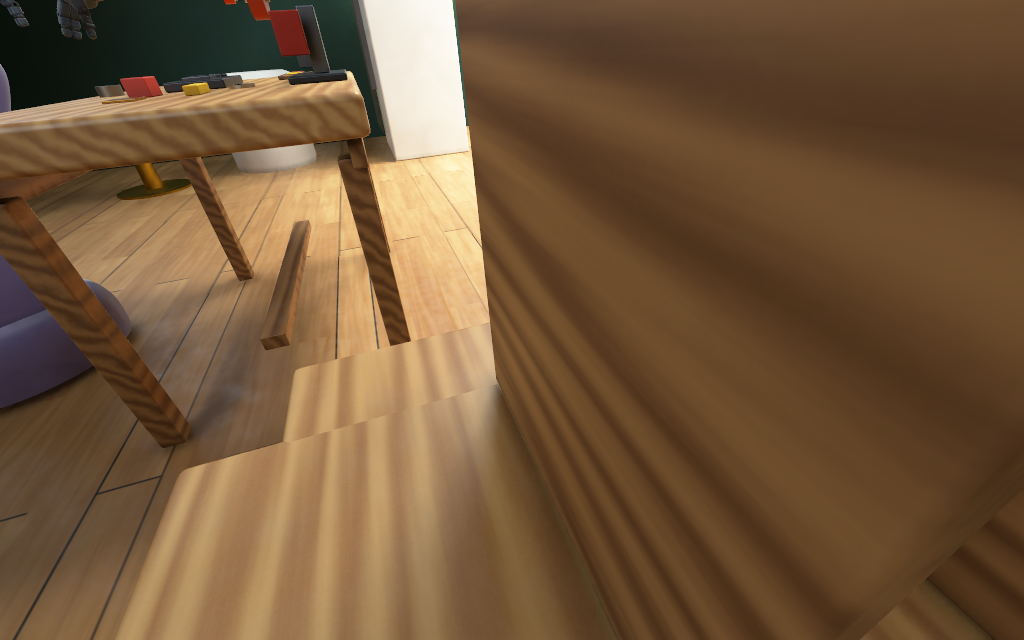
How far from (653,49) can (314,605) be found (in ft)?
1.323

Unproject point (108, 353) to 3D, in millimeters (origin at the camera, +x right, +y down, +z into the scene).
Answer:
(-862, 72, 874)

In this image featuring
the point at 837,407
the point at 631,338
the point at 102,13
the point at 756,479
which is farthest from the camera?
the point at 102,13

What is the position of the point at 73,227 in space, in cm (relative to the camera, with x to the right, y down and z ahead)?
(-274.3, -57.9, 255.8)

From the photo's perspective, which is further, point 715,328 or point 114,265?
point 114,265

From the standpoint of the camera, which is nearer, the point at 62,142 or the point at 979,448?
the point at 979,448

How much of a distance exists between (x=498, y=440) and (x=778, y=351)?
14.17 inches

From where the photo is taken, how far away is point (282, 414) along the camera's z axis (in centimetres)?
110.8

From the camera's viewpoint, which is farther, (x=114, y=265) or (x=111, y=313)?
(x=114, y=265)

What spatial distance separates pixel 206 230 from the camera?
236.6cm

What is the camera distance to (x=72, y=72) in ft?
11.781

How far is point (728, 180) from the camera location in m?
0.105

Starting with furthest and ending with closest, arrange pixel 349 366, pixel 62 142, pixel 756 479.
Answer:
pixel 62 142
pixel 349 366
pixel 756 479

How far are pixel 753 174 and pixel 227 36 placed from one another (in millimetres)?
5262

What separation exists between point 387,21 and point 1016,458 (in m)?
3.827

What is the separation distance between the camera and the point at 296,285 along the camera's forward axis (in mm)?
1273

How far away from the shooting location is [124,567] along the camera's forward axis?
2.601ft

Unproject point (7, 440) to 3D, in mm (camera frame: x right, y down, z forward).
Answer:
(-1343, 321, 1089)

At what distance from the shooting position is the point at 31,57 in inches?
136.53

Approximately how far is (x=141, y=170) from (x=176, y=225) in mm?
1132

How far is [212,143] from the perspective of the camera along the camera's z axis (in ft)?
2.340

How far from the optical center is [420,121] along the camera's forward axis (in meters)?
3.428

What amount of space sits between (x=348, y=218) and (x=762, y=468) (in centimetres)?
257.8
